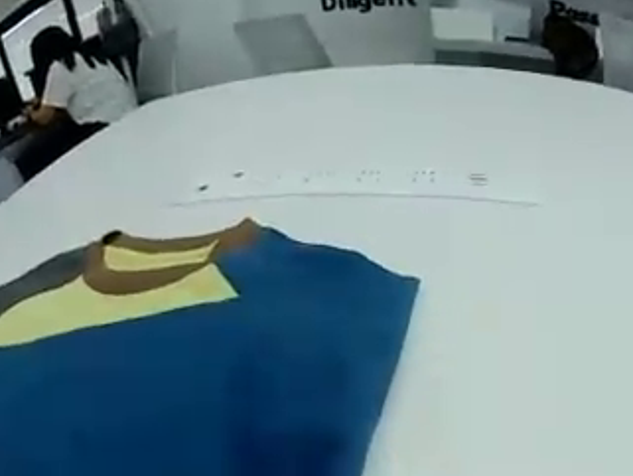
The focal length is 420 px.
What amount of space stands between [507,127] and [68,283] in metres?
0.456

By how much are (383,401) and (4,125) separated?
305.7cm

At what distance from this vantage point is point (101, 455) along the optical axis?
0.459 ft

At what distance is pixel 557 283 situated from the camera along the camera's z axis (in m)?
0.203

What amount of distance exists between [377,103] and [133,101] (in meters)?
1.641

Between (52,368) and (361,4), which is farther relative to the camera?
(361,4)

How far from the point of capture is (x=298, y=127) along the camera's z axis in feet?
1.617

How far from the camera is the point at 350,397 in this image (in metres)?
0.147

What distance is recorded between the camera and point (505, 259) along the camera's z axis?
0.740ft

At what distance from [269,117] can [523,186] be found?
361 millimetres

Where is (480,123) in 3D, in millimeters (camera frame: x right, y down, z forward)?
(182, -140, 441)

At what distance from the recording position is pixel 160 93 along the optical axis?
1.840 meters

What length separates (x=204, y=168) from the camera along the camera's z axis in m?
0.424

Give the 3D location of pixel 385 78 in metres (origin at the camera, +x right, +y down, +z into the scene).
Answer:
(0.119, -0.292, 0.702)

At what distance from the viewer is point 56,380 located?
0.180m

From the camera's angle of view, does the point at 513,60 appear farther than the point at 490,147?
Yes

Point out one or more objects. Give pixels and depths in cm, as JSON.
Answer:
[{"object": "blue sleeve", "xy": [190, 401], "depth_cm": 15.6}]

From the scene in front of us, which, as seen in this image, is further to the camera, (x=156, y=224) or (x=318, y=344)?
(x=156, y=224)
